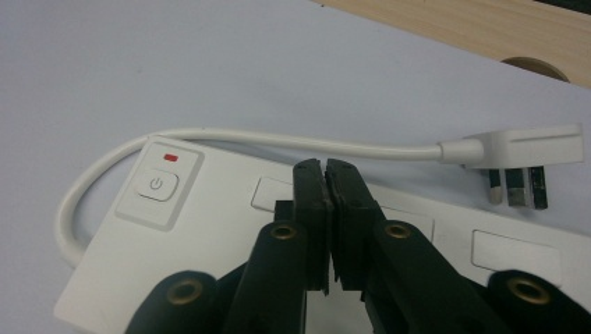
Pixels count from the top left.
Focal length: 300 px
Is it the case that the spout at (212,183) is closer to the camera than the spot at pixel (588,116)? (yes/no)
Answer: no spout in view
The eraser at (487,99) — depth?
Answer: not in the image
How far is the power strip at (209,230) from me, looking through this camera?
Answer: 12.5 cm
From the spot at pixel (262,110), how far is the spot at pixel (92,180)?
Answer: 10.2 cm
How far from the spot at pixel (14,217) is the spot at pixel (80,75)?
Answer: 10.1 cm
